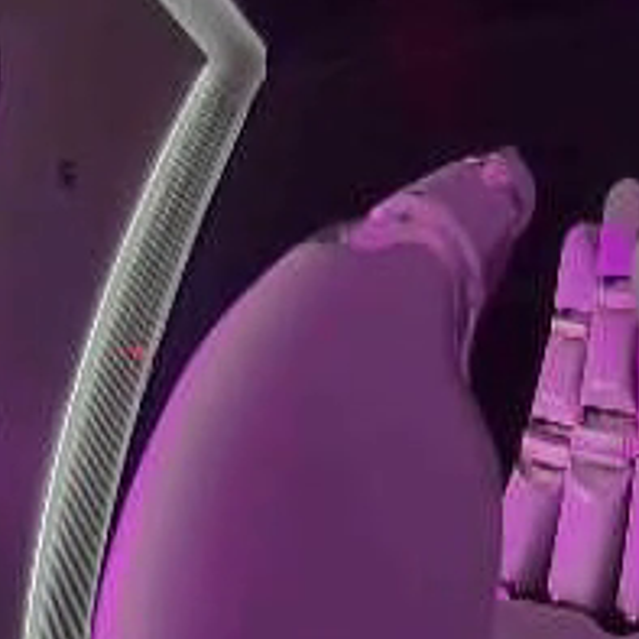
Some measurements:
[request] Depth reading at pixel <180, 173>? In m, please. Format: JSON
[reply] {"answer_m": 1.30}
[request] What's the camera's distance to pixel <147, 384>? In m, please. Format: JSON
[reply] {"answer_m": 1.19}
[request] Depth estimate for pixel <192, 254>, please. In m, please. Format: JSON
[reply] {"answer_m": 1.30}
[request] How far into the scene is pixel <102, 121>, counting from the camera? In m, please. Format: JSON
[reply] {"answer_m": 1.20}
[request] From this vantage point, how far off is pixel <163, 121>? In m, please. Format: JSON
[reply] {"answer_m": 1.31}
